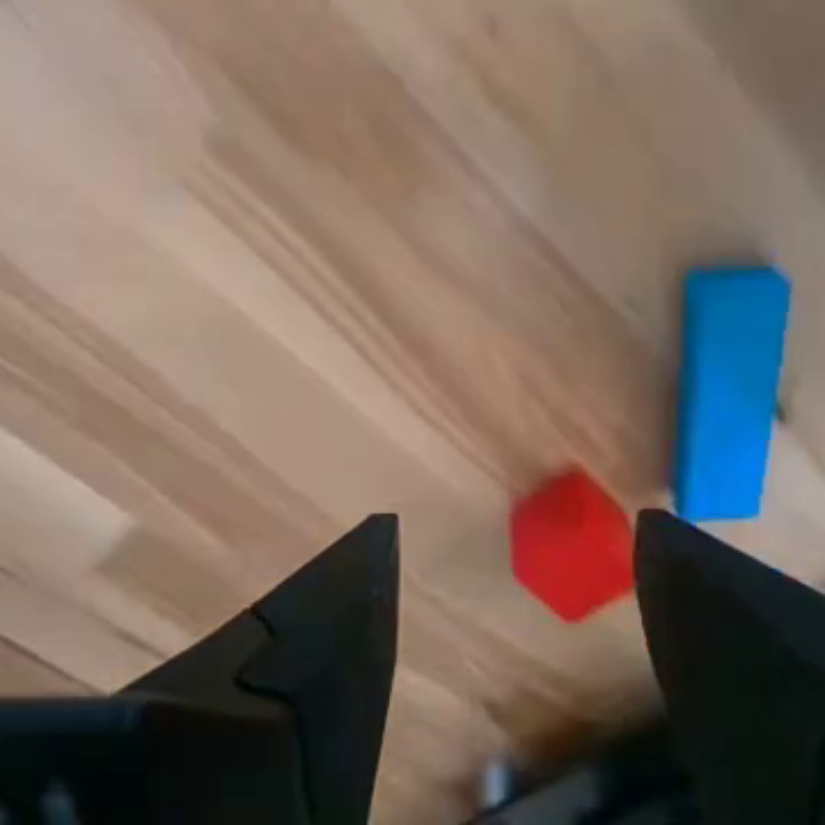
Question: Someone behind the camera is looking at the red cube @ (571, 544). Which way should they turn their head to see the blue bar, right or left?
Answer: right

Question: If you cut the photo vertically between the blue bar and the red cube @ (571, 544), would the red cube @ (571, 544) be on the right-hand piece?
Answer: no

